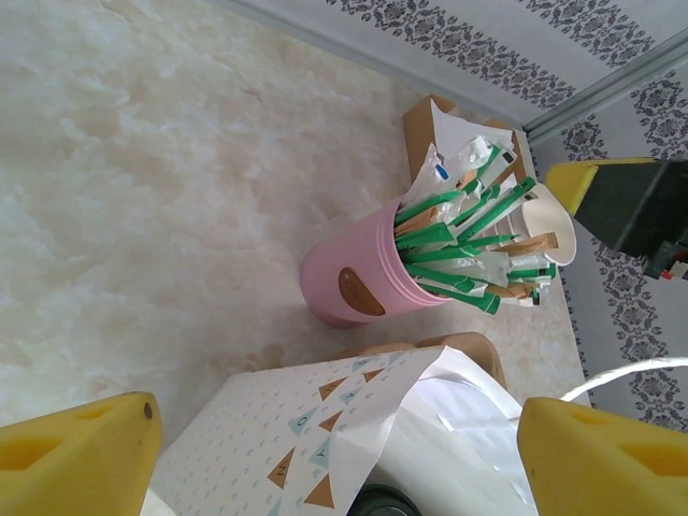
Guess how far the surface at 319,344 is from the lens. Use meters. Approximately 0.457 meters
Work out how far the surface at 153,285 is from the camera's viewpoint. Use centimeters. Approximately 38.1 centimeters
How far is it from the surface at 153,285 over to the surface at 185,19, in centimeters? Approximately 31.6 centimeters
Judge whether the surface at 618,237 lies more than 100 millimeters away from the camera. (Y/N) Y
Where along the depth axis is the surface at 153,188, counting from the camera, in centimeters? Approximately 40.6 centimeters
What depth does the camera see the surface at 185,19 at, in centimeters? Approximately 48.2 centimeters
